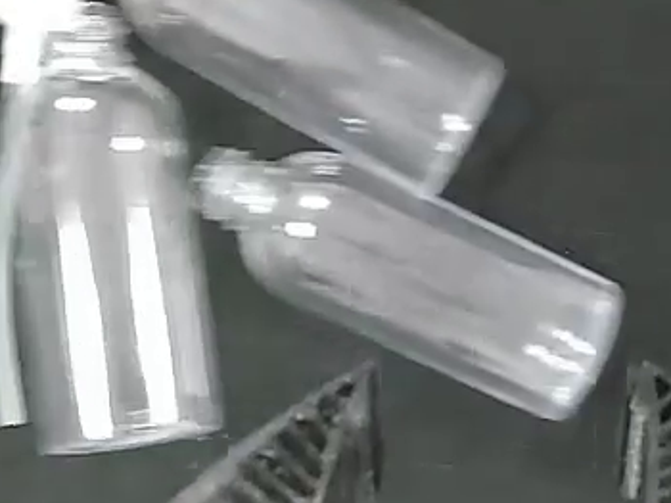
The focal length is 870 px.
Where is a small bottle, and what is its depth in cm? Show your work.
Pixel: (110, 279)
Endpoints: (72, 30), (130, 446)
Size in pixels = √((130 - 72)² + (446 - 30)²) = 420 px
Actual size ≈ 10.8 cm
Distance from the camera = focal length · actual size / size in pixels = 870 · 10.8 / 420 = 22.4 cm
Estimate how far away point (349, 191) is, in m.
0.219
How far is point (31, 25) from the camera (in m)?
0.222
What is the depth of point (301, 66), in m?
0.217
